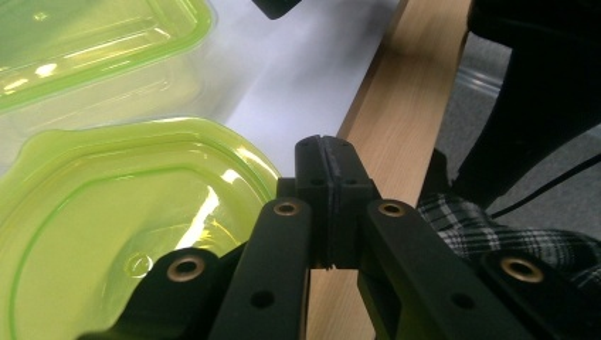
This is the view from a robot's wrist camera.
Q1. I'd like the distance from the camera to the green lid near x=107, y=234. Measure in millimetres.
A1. 150

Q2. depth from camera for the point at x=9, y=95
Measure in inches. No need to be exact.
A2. 7

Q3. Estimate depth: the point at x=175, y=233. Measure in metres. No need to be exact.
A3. 0.15

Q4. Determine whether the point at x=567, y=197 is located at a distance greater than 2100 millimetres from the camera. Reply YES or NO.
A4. NO.

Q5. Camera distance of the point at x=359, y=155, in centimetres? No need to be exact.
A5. 19

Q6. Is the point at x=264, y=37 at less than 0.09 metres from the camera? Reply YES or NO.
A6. NO.

